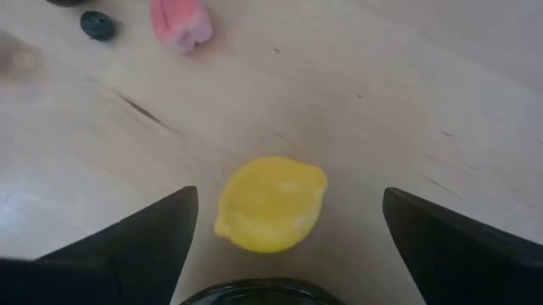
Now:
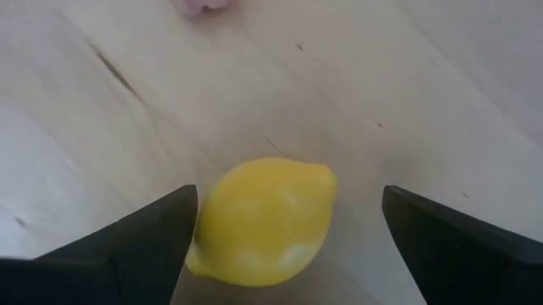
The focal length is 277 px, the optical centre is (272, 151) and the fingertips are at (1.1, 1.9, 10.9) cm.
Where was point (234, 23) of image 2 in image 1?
[222, 48]
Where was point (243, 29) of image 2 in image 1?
[231, 51]
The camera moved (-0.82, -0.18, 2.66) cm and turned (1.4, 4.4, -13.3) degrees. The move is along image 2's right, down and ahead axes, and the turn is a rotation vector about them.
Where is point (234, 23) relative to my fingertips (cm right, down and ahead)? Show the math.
Match in image 1: (222, 48)
Lens distortion: small
Without the rotation = (222, 48) rotated by (-1.4, -4.4, 13.3) degrees = (225, 43)
Shift in y = 43 - 23 = 20 px
Pixels from centre = 43 - 151 = -108 px
Depth = (focal length · move down - pixels from centre · move ahead) / shift = (277 · (-0.18) - (-108) · 2.66) / 20 = (-49.86 - (-287.28)) / 20 = 237.42 / 20 = 11.9 cm
Right of the camera = (x - centre x) · depth / focal length = (234 - 272) · 11.9 / 277 = -1.6 cm
Down from the camera = (y - centre y) · depth / focal length = (23 - 151) · 11.9 / 277 = -5.5 cm
Offset = (right, down, depth) - fingertips = (-1.6, -5.5, 11.9) - (1.1, 1.9, 10.9) = (-2.7, -7.4, 1.0) cm
Between the fingers? no
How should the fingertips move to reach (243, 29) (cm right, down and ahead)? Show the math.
Match in image 1: (231, 51)
Lens distortion: small
Without the rotation = (231, 51) rotated by (-1.4, -4.4, 13.3) degrees = (233, 48)
Shift in y = 48 - 29 = 19 px
Pixels from centre = 48 - 151 = -103 px
Depth = (focal length · move down - pixels from centre · move ahead) / shift = (277 · (-0.18) - (-103) · 2.66) / 19 = (-49.86 - (-273.98)) / 19 = 224.12 / 19 = 11.8 cm
Right of the camera = (x - centre x) · depth / focal length = (243 - 272) · 11.8 / 277 = -1.2 cm
Down from the camera = (y - centre y) · depth / focal length = (29 - 151) · 11.8 / 277 = -5.2 cm
Offset = (right, down, depth) - fingertips = (-1.2, -5.2, 11.8) - (1.1, 1.9, 10.9) = (-2.3, -7.1, 0.9) cm
Between the fingers? no
